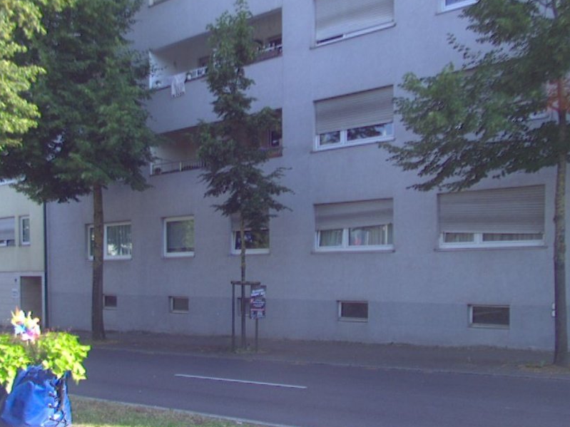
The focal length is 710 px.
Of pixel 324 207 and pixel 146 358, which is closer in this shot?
pixel 146 358

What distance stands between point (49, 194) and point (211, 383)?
13.9m

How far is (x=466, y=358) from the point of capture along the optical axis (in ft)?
50.3

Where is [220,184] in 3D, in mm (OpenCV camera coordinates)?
(-1620, -685, 17864)

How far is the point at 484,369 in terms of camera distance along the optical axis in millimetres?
13707

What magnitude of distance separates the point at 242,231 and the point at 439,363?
846 centimetres

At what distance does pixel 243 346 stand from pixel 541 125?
852cm

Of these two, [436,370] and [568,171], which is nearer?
[436,370]

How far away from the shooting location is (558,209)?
1589 centimetres

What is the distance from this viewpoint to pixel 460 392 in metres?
10.9

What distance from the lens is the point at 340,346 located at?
18659 mm

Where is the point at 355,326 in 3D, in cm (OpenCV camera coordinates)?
(181, 288, 1873)

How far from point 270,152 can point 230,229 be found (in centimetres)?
261

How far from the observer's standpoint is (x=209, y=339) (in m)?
21.7

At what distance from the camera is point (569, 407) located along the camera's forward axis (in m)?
9.39

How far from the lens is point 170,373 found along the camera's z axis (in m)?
13.5

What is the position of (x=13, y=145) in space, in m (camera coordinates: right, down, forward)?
(-4.55, -1.13, 11.69)

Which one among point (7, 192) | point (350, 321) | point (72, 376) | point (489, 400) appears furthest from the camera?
point (7, 192)

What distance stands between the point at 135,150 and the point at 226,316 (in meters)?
5.82

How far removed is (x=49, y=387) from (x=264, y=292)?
1178 cm

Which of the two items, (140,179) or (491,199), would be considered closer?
(491,199)

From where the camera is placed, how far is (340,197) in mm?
19213

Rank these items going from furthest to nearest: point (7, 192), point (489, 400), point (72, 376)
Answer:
point (7, 192) > point (489, 400) > point (72, 376)
